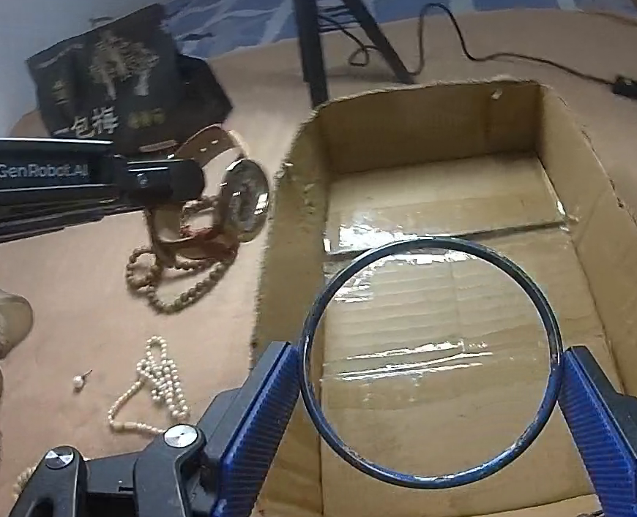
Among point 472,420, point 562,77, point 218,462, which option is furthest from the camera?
point 562,77

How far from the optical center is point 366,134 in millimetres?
302

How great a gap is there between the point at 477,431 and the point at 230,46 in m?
0.60

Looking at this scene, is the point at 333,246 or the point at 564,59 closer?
the point at 333,246

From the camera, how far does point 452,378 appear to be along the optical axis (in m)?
0.21

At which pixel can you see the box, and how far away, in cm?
(634, 239), 16.7 cm

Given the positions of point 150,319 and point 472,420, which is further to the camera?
point 150,319

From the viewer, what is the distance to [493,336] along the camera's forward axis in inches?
8.57

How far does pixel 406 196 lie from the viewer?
0.966 feet

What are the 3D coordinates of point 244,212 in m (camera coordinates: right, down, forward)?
(-0.029, -0.017, 0.173)

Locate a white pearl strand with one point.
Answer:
[157,379]

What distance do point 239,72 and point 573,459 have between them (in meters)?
0.51

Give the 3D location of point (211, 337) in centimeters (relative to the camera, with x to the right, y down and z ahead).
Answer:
(-6.9, 5.0, 27.7)

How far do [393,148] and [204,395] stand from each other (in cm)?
20.6

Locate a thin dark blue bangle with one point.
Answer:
[340, 434]

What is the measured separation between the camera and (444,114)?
28.5 centimetres

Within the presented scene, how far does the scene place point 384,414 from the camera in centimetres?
21.0

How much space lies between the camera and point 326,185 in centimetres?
31.2

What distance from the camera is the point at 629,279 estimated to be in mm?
173

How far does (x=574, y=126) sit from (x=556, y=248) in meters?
0.07
